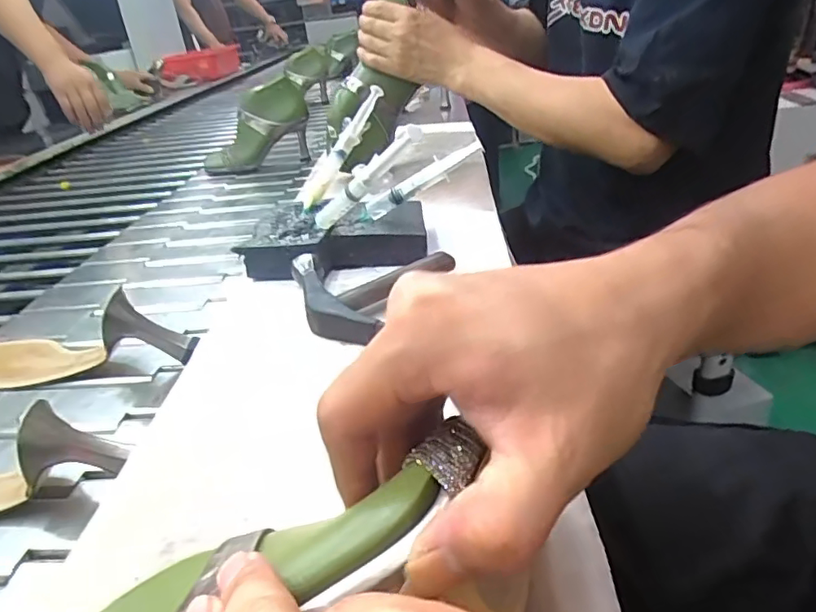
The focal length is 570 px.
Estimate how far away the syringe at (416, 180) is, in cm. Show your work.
Endpoints: (364, 213), (483, 148)
True span: about 12.5 cm
Span in pixels = sqrt((483 - 364)^2 + (213 - 148)^2) = 136 px
Depth = focal length * true span / span in pixels = 570 * 12.5 / 136 = 52.4 cm
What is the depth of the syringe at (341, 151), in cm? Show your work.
Endpoints: (380, 88), (302, 207)
True span: about 15.2 cm
Span in pixels = sqrt((380 - 302)^2 + (207 - 88)^2) = 142 px
Depth = focal length * true span / span in pixels = 570 * 15.2 / 142 = 61.0 cm
